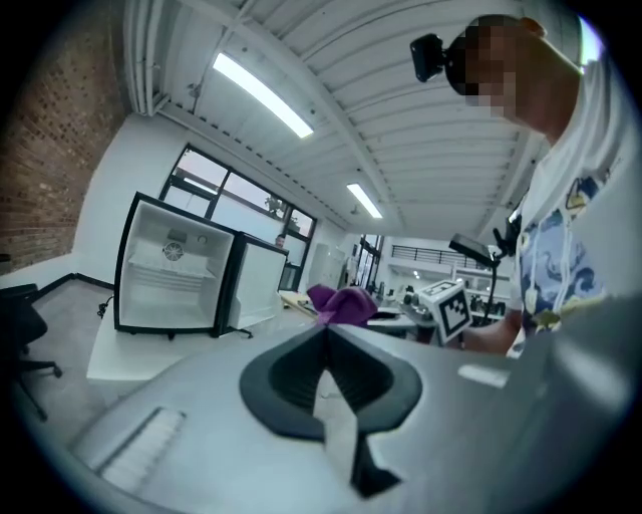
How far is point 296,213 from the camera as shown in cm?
354.3

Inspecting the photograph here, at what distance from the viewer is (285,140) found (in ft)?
5.976

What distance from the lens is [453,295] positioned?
0.586 ft

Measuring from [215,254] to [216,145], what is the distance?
237.5 centimetres

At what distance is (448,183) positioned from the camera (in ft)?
5.395

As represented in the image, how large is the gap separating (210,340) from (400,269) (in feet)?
15.512

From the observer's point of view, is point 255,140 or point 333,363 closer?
point 333,363

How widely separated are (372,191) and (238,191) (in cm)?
244.4

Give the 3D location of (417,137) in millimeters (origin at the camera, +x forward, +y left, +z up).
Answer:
(1216, -1028, 1229)

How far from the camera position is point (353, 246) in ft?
15.560

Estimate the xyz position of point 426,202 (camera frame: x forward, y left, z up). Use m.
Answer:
(2.252, -1.835, 0.872)

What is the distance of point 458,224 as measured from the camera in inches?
97.09

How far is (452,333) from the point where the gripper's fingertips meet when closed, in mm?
207

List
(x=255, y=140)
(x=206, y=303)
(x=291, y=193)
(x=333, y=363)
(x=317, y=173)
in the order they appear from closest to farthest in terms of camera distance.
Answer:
(x=333, y=363) → (x=206, y=303) → (x=255, y=140) → (x=317, y=173) → (x=291, y=193)

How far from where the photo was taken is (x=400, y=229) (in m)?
3.402

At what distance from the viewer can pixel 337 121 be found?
118.9 centimetres

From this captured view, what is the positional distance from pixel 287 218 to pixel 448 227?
363.4 centimetres

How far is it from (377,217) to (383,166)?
107.5 centimetres

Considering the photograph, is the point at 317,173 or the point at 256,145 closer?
the point at 256,145

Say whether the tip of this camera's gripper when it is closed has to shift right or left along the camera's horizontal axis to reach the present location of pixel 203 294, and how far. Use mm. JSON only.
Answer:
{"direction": "left", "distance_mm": 529}

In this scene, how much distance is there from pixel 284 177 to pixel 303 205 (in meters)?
0.822

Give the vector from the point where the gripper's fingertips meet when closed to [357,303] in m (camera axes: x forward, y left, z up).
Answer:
(0.095, -0.044, -0.019)

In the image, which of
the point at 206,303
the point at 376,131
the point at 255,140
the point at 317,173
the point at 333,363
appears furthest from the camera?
the point at 317,173

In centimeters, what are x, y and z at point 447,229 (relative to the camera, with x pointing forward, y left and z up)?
(281.6, -285.8, 52.0)

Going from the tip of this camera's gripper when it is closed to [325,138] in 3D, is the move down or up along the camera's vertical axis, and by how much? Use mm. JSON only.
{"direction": "up", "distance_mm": 1508}

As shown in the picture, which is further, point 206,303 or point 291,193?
point 291,193

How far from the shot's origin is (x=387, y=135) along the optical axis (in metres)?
1.333
